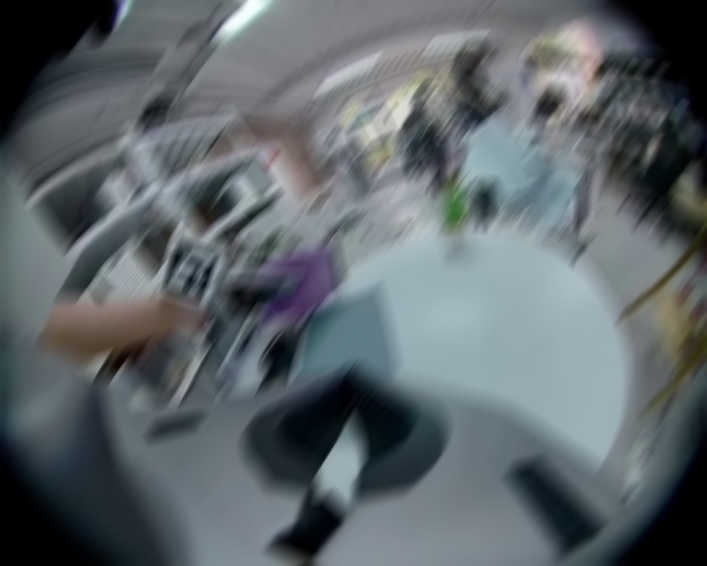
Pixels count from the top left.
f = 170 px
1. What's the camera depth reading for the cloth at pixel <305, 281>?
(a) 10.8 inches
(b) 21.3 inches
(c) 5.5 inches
(a) 10.8 inches
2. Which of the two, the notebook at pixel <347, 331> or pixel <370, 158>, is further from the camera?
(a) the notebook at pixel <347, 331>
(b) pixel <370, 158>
(b) pixel <370, 158>
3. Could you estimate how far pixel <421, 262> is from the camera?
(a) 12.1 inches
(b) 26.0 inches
(a) 12.1 inches
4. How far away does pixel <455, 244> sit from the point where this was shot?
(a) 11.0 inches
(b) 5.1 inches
(a) 11.0 inches
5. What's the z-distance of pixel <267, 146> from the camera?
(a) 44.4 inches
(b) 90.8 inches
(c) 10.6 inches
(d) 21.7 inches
(b) 90.8 inches
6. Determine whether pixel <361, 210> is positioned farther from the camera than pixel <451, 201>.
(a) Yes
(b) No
(a) Yes
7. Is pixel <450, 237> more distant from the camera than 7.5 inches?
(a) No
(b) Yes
(b) Yes
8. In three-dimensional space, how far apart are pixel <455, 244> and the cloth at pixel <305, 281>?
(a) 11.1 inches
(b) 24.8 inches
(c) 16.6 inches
(a) 11.1 inches
